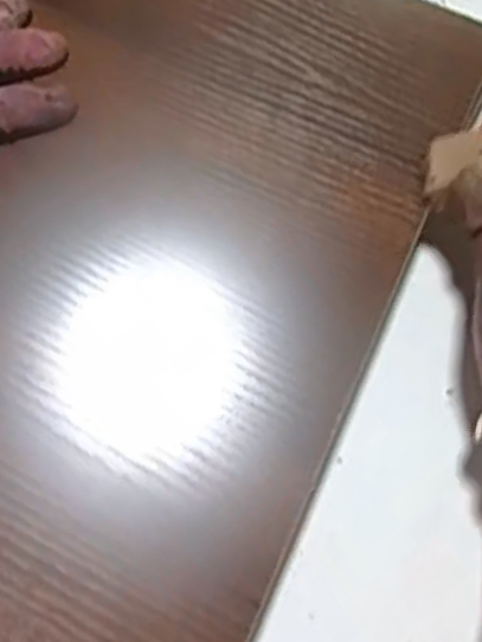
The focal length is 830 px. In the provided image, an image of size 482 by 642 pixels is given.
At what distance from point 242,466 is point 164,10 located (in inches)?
8.71

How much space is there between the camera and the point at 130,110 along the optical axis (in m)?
0.40

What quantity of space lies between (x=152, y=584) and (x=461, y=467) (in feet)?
0.51

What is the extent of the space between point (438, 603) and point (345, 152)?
204mm

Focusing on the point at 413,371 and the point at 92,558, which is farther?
the point at 413,371

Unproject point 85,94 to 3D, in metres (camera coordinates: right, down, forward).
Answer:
(-0.076, -0.111, 0.395)

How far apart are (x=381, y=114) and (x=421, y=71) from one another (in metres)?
0.03

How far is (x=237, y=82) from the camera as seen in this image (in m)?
0.40

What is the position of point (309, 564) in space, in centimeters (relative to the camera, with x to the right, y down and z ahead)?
(2.9, 10.5, 40.8)

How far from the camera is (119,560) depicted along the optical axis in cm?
35.8

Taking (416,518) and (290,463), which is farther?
(416,518)

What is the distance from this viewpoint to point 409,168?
396mm

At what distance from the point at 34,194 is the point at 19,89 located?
51mm

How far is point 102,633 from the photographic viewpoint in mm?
352

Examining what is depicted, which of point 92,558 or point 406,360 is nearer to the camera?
point 92,558

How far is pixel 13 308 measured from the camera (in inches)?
14.95

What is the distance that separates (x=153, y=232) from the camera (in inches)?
15.28

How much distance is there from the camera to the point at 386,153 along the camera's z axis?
39.7 centimetres

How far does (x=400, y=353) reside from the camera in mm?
429

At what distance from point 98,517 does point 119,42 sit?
22.2 centimetres

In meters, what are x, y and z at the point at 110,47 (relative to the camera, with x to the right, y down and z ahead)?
(-0.065, -0.137, 0.400)
